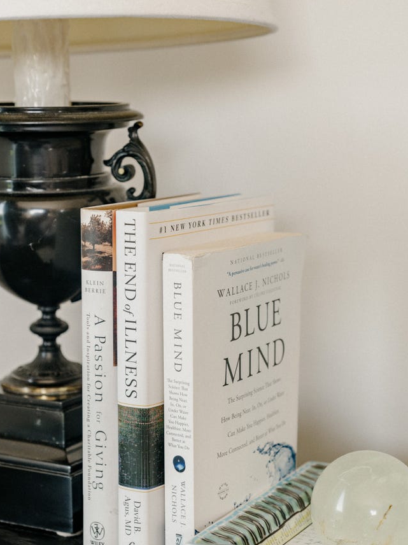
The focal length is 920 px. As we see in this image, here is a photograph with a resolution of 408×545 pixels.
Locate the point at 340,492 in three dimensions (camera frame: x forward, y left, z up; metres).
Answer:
(0.73, -0.11, -0.18)

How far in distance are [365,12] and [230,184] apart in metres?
0.26

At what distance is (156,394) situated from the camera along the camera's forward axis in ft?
2.54

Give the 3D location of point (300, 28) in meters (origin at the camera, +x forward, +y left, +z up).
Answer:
(1.07, -0.11, 0.28)

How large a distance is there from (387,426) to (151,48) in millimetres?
517

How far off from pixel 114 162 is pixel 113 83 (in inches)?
13.5

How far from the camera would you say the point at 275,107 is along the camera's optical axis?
1.10 meters

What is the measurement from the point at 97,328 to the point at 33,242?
0.40 ft

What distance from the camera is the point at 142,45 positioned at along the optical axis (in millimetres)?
1057

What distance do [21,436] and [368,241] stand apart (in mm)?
451

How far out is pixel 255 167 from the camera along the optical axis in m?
1.12

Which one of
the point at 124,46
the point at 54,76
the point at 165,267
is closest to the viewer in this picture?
the point at 165,267

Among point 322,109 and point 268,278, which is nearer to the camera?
point 268,278

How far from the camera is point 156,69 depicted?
1.17 meters

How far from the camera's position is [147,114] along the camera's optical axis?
3.88 ft

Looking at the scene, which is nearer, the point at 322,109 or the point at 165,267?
the point at 165,267

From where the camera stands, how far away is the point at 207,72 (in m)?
1.14

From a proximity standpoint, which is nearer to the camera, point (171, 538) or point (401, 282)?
point (171, 538)

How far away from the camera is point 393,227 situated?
1.05m

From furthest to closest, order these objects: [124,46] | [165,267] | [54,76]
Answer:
[124,46] → [54,76] → [165,267]

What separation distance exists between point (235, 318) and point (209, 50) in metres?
0.45

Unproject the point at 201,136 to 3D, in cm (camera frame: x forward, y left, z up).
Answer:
(115, 0, 17)

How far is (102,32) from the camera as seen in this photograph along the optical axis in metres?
1.07
